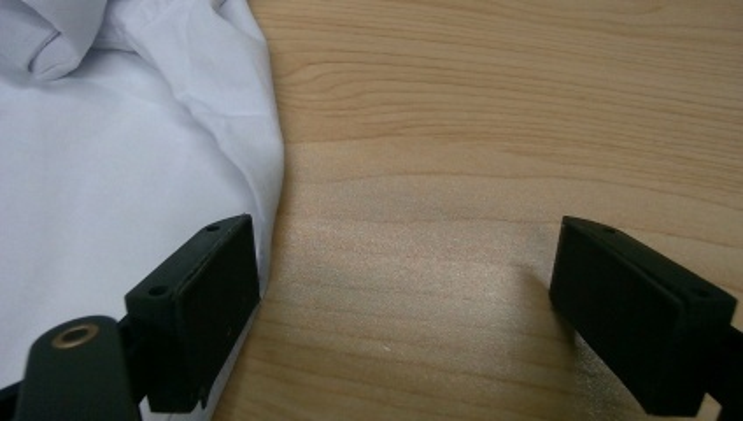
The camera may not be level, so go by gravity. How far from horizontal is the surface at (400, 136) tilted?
0 deg

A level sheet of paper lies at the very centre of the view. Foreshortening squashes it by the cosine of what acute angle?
29 deg

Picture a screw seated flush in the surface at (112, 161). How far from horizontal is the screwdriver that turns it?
88 deg

